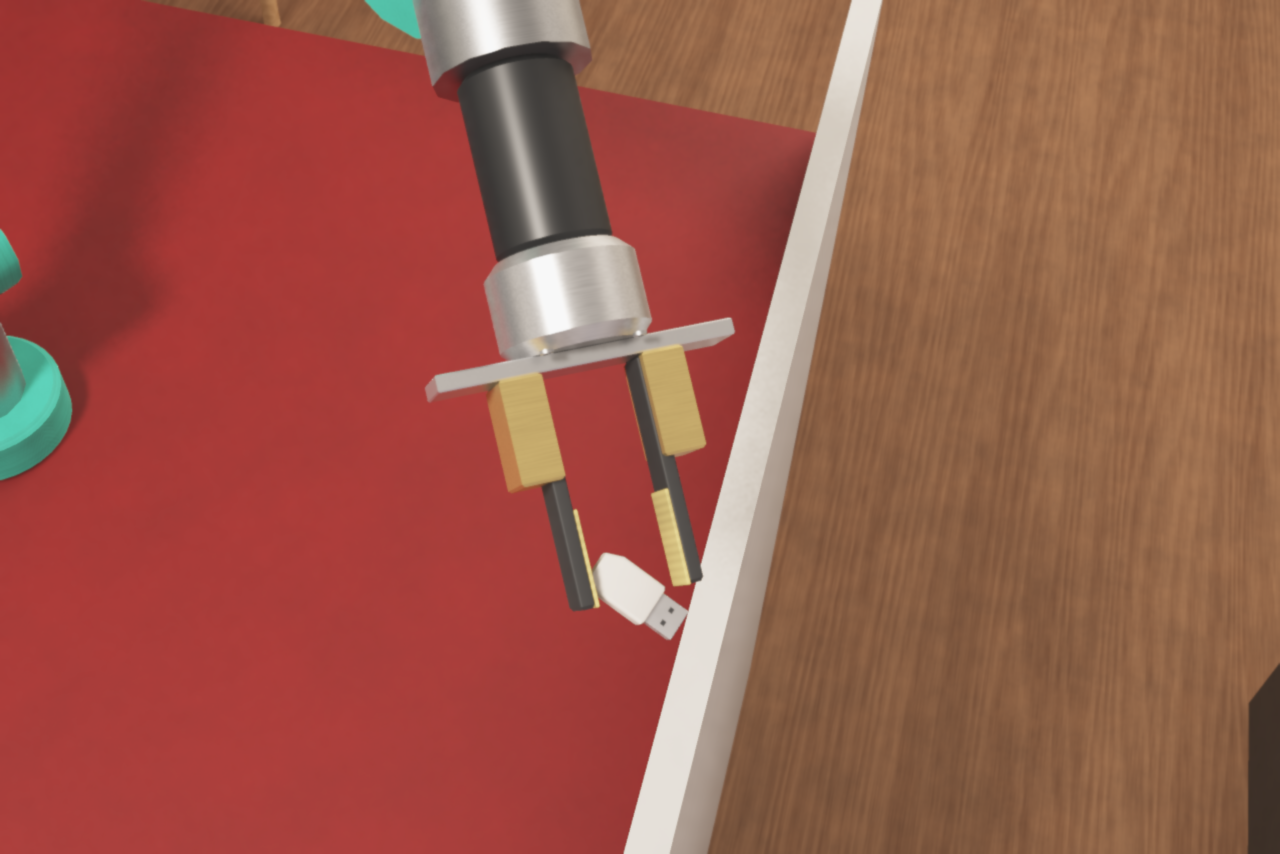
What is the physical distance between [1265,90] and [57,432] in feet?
7.519

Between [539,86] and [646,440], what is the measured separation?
0.130 metres

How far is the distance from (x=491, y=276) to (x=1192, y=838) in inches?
61.35

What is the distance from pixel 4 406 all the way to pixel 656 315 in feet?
1.427

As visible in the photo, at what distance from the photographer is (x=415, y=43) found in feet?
8.656

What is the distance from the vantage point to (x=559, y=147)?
20.77 inches

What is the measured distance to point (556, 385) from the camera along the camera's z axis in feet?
3.415

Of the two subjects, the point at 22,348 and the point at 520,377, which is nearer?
the point at 520,377

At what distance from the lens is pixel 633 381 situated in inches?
21.54

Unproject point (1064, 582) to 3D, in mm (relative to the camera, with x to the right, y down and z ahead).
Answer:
(562, 206, 2019)

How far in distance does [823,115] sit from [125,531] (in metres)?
0.522

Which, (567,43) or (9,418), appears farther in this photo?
(9,418)

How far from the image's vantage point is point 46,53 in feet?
4.033

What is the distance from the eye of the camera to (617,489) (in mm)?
990

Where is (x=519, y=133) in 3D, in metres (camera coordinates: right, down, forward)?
(-0.042, -0.101, 0.526)

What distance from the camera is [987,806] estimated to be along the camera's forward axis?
1823mm

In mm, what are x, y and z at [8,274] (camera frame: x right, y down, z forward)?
(-370, -89, 893)

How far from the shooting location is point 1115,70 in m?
2.666

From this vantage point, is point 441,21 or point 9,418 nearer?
point 441,21

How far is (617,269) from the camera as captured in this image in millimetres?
524

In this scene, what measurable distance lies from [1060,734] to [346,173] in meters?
1.186
